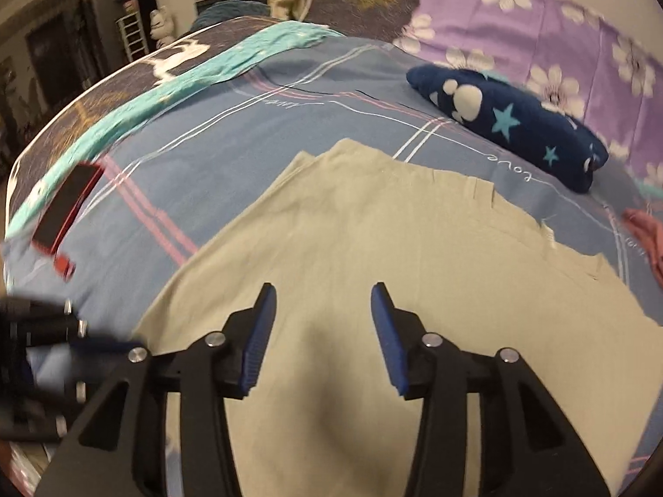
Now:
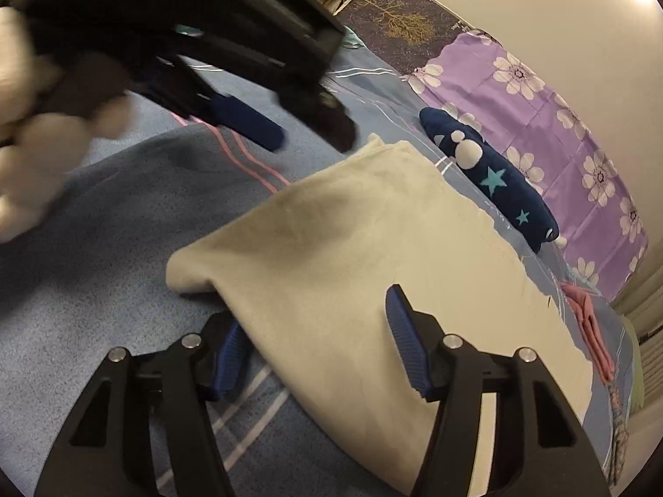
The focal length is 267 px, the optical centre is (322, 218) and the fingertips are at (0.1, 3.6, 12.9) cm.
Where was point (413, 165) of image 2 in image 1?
[349, 167]
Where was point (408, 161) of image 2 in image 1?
[341, 166]
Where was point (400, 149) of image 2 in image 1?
[331, 156]
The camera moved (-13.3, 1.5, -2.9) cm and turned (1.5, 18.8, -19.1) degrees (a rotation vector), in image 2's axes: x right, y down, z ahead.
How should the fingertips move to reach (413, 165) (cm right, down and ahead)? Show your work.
Same point in image 1: (349, 167)
Lens distortion: small
With the camera's turn undone = (349, 167) rotated by (-1.5, -18.8, 19.1) degrees = (276, 171)
Parallax in x = 276 - 413 = -137 px
Pixels from centre = 276 - 322 = -46 px
Depth = (focal length × move right - pixels from centre × move ahead) / parallax = (267 × (-13.3) - (-46) × (-2.9)) / (-137) = (-3551.1 - 133.4) / (-137) = -3684.5 / (-137) = 26.9 cm
Right of the camera ≈ 9.7 cm
Down from the camera ≈ -5.7 cm
Offset = (right, down, depth) - fingertips = (9.7, -5.7, 26.9) - (0.1, 3.6, 12.9) = (9.6, -9.3, 14.0) cm
Would closing now pinch that exact spot? no
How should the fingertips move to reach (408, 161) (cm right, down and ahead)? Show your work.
Same point in image 1: (341, 166)
Lens distortion: small
With the camera's turn undone = (341, 166) rotated by (-1.5, -18.8, 19.1) degrees = (269, 167)
Parallax in x = 269 - 408 = -139 px
Pixels from centre = 269 - 322 = -53 px
Depth = (focal length × move right - pixels from centre × move ahead) / parallax = (267 × (-13.3) - (-53) × (-2.9)) / (-139) = (-3551.1 - 153.7) / (-139) = -3704.8 / (-139) = 26.7 cm
Right of the camera ≈ 9.0 cm
Down from the camera ≈ -6.1 cm
Offset = (right, down, depth) - fingertips = (9.0, -6.1, 26.7) - (0.1, 3.6, 12.9) = (8.9, -9.7, 13.8) cm
Would closing now pinch that exact spot? no
